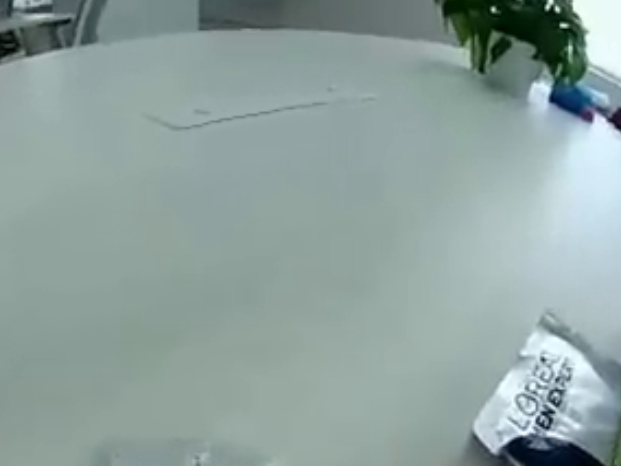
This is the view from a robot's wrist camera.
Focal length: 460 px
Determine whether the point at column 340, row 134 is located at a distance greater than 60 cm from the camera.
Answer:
No
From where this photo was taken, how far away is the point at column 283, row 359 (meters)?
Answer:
About 0.178 m
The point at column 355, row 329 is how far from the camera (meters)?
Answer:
About 0.201 m
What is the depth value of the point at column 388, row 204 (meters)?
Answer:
About 0.314 m
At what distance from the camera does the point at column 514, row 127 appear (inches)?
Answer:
About 25.5 in
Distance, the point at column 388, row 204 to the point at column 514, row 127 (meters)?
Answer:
About 0.450 m
